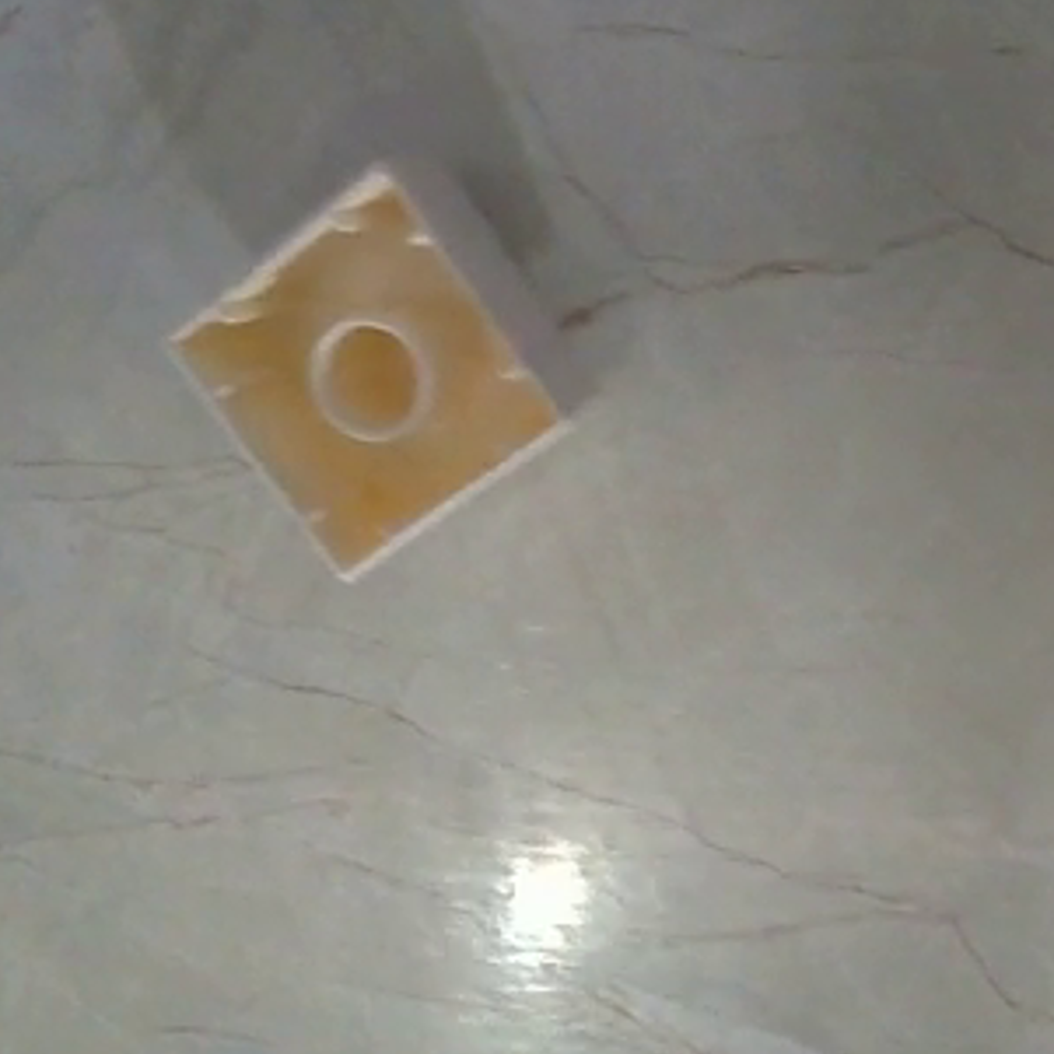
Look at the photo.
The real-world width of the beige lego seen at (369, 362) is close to 3.4 centimetres.
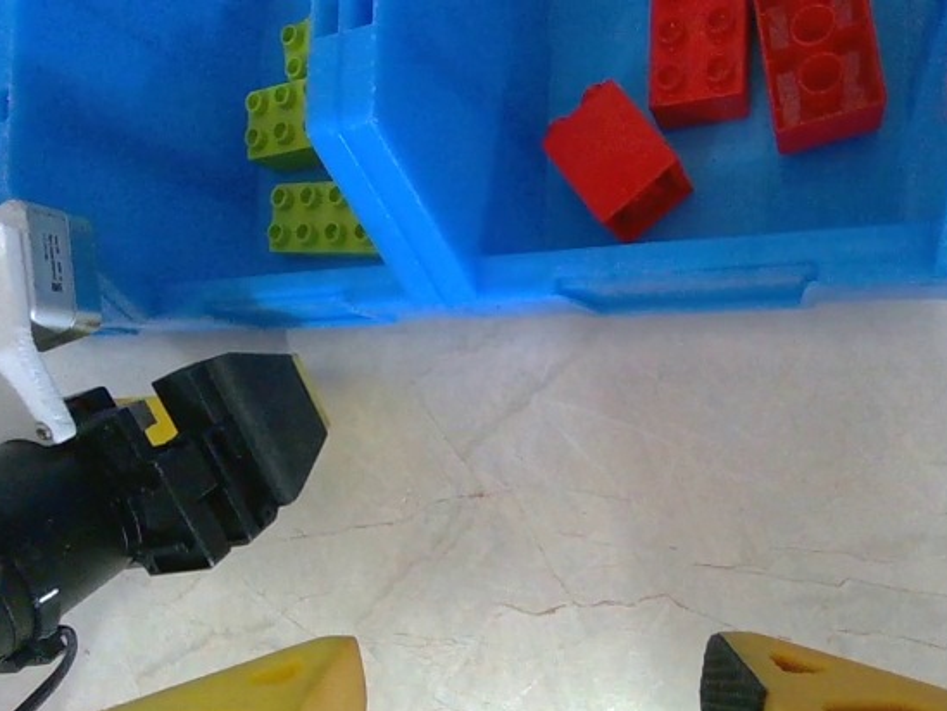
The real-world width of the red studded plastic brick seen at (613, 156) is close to 3.2 centimetres.
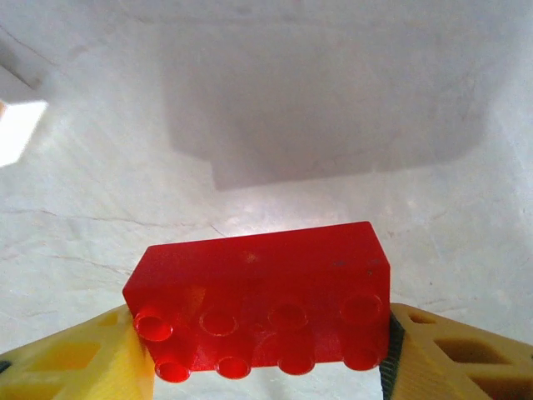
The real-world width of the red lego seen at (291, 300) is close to 3.4 centimetres.
